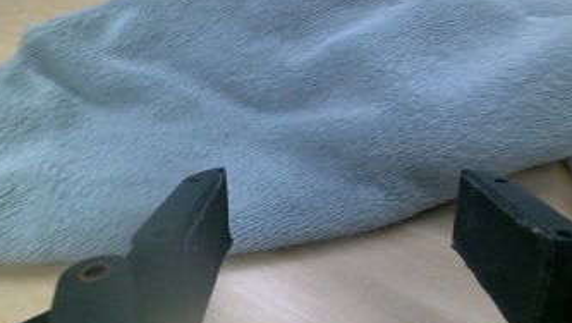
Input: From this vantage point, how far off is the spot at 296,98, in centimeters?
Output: Estimated at 18.9 centimetres.
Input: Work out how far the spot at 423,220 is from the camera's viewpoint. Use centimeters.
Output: Roughly 15.9 centimetres.
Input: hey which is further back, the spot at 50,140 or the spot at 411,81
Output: It would be the spot at 50,140.
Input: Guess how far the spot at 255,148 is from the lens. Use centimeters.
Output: Maybe 18.2 centimetres.
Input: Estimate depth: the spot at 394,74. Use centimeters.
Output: Approximately 17.1 centimetres.
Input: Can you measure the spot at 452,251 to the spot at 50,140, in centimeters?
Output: It's about 20.3 centimetres.
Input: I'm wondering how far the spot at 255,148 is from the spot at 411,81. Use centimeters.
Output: They're about 7.9 centimetres apart.
